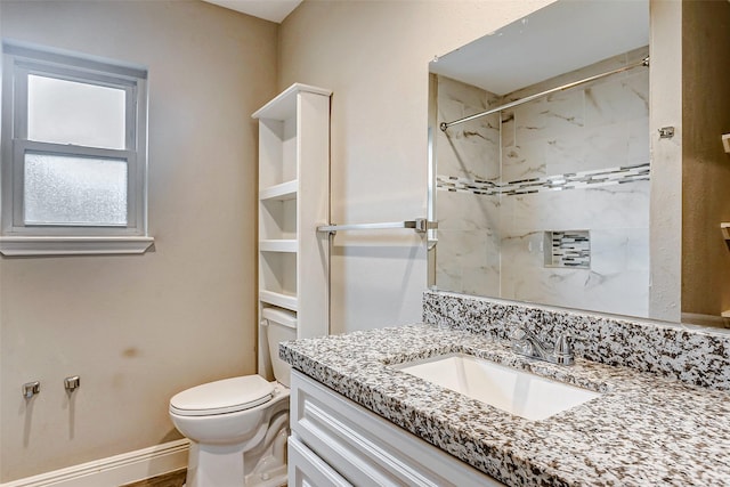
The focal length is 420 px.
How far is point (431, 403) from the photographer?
0.72 meters

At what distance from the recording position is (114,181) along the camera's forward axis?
212 cm

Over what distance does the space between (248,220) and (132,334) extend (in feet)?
2.73

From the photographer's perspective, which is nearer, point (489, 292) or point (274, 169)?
point (489, 292)

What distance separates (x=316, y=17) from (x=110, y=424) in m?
2.27

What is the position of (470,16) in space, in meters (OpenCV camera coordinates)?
(0.34, -0.72, 1.32)

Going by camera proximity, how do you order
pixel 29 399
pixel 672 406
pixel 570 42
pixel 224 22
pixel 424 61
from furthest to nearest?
pixel 224 22, pixel 29 399, pixel 424 61, pixel 570 42, pixel 672 406

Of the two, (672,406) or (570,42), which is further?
(570,42)

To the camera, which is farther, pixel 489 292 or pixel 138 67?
pixel 138 67

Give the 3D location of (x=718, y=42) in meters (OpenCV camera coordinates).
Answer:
(0.69, -0.39, 0.81)

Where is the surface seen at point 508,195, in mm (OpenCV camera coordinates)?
(418, -140, 1212)

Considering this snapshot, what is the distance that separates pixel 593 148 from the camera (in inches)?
39.7

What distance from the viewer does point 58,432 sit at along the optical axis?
1907 mm

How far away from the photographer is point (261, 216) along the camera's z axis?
2340mm

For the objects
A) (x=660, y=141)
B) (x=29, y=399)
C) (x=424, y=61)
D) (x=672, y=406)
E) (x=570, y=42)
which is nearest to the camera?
(x=672, y=406)

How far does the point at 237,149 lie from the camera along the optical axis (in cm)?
238

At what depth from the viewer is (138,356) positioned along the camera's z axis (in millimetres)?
2090

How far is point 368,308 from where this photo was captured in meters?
1.76

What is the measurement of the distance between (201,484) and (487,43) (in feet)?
6.63

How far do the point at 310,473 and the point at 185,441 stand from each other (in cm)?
155

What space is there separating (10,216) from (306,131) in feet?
4.49

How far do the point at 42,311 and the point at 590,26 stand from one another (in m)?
2.34

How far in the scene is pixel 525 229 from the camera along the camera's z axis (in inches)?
45.7
